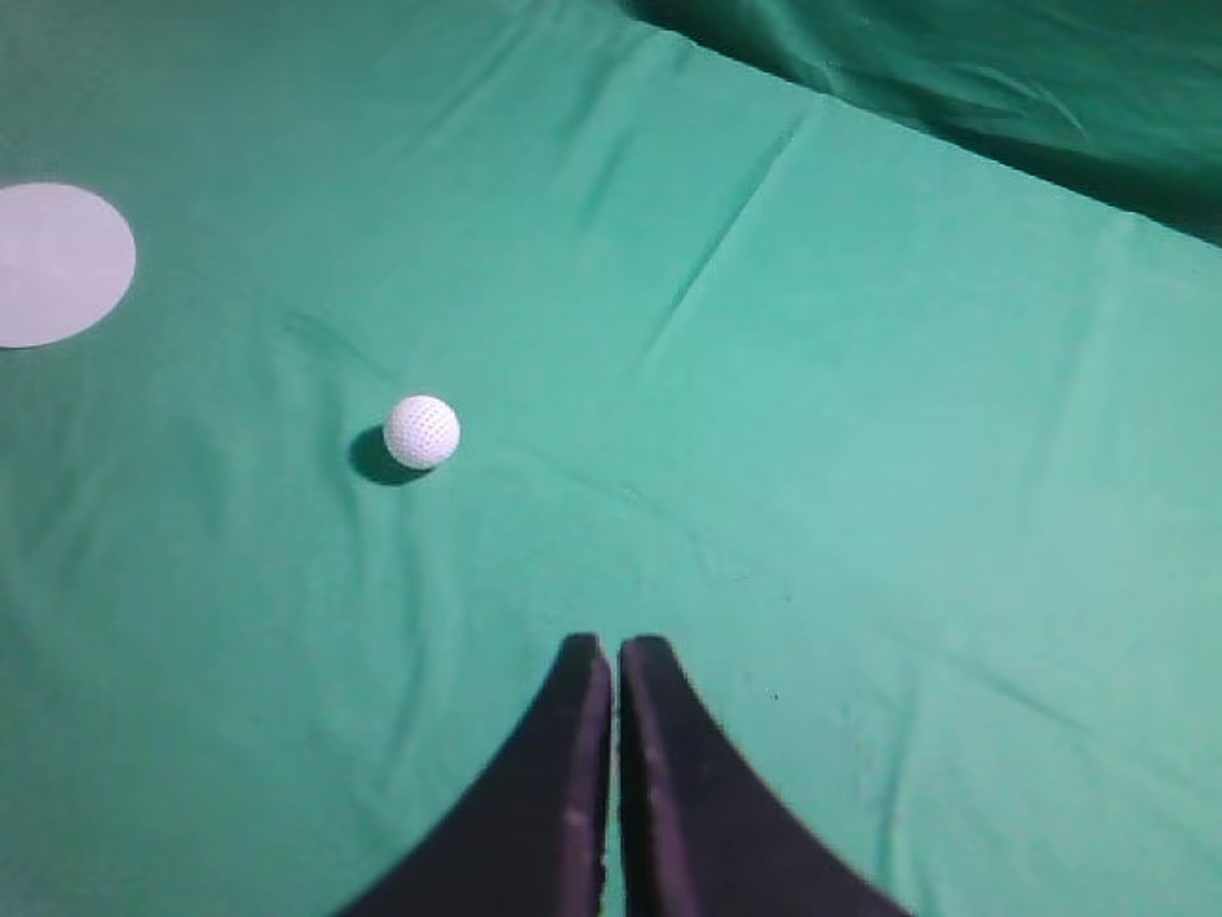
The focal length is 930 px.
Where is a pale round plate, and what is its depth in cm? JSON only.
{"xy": [65, 243], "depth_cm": 61.0}
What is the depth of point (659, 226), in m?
0.632
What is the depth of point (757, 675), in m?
0.470
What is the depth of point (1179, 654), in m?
0.478
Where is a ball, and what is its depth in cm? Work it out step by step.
Location: (422, 430)
Edges: (384, 432), (459, 432)
Size in pixels = 459 - 384 = 75 px
Actual size ≈ 4.0 cm
Depth = focal length · actual size / size in pixels = 930 · 4.0 / 75 = 49.6 cm
